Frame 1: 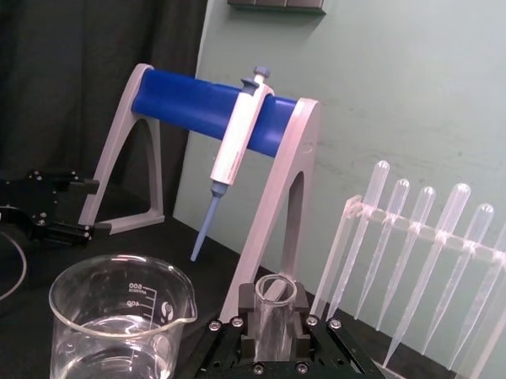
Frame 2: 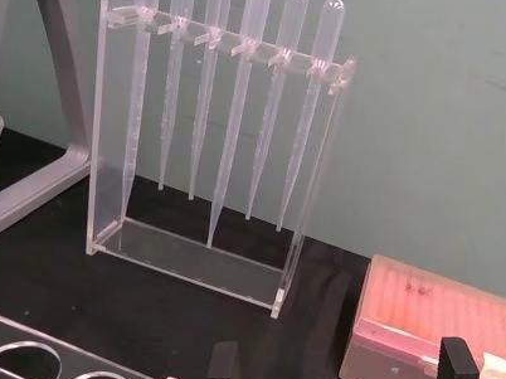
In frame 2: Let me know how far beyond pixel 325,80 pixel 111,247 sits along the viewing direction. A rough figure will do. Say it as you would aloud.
ten centimetres
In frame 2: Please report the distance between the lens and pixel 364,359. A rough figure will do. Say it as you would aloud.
thirty-two centimetres
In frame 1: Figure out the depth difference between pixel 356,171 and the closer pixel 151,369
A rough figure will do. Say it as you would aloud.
fifty-four centimetres
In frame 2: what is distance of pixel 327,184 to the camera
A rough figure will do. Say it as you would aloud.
seventy-nine centimetres
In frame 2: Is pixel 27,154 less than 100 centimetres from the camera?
yes
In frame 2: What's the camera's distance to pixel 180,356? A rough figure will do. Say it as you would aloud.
thirty-three centimetres
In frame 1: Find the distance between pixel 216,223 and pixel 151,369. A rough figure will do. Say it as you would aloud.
seventy-nine centimetres
